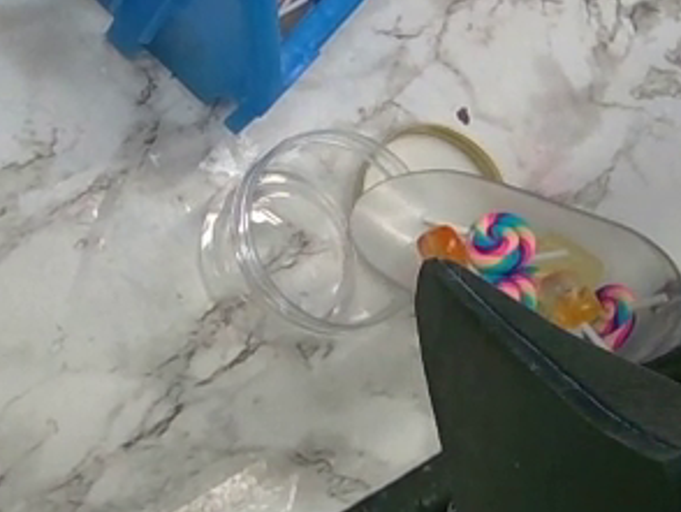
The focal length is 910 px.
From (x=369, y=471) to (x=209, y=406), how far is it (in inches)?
3.15

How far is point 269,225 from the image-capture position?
416 millimetres

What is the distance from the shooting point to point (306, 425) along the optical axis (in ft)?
1.337

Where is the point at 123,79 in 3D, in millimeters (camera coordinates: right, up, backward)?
(-97, 79, -396)

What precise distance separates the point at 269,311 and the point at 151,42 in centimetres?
13.1

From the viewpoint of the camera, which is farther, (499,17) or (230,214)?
(499,17)

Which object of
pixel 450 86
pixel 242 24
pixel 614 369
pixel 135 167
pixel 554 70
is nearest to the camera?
pixel 614 369

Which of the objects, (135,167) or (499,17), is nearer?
(135,167)

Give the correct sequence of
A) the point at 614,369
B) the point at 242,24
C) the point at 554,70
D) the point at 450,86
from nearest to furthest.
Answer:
the point at 614,369 → the point at 242,24 → the point at 450,86 → the point at 554,70

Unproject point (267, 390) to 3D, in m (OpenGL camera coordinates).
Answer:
(-0.033, -0.058, -0.401)

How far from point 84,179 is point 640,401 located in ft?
1.053

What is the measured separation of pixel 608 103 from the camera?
1.741ft

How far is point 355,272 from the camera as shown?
0.433 meters

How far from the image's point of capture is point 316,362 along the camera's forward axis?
415mm

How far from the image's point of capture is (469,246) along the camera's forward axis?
34.9cm

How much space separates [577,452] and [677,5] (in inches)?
21.50

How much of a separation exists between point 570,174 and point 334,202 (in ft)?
0.481

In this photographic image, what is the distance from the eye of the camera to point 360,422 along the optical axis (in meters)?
0.420

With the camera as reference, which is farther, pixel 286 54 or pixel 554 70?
pixel 554 70

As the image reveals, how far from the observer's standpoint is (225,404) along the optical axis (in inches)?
15.41

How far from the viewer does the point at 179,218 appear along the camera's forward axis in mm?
396

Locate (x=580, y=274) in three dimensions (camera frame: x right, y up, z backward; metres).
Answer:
(0.084, -0.006, -0.340)

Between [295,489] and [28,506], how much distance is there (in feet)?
0.371
